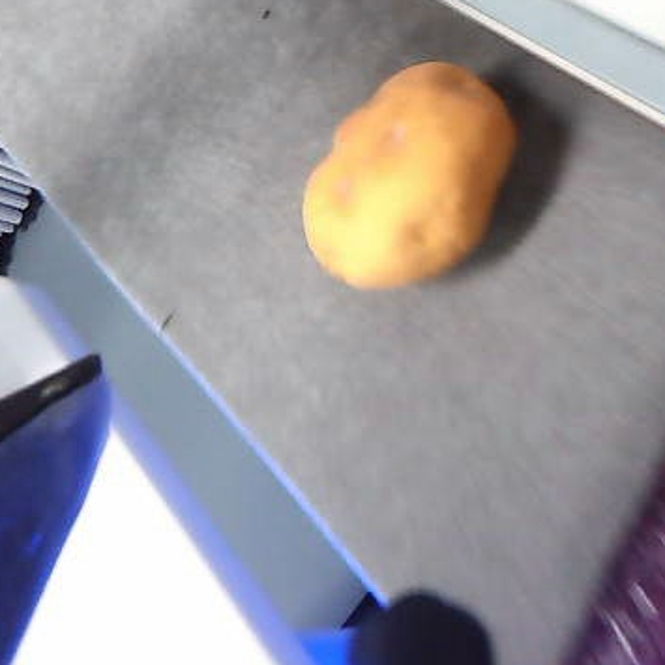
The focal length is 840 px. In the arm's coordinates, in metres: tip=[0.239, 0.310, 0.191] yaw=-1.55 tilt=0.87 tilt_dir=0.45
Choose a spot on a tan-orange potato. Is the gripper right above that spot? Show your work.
Tan-orange potato: at (401, 193)
Going straight down, the gripper lands at: (633, 479)
Offset right in the image ≈ -0.063 m
Offset up in the image ≈ 0.095 m
Image right, in the arm's axes = (cos(yaw), sin(yaw)) = (cos(-1.55), sin(-1.55)) = (0.021, -1.000)
Image up, in the arm's axes = (-sin(yaw), cos(yaw)) = (1.000, 0.021)
Move = offset right × image right + offset up × image up = -0.063 × (0.021, -1.000) + 0.095 × (1.000, 0.021) = (0.094, 0.065) m
Goal = tip + move = (0.239, 0.310) + (0.094, 0.065) = (0.333, 0.375) m
Length of the move = √(0.094² + 0.065²) = 0.114 m
Lined up (within 0.02 m)? 0.114 ≥ 0.02, so no
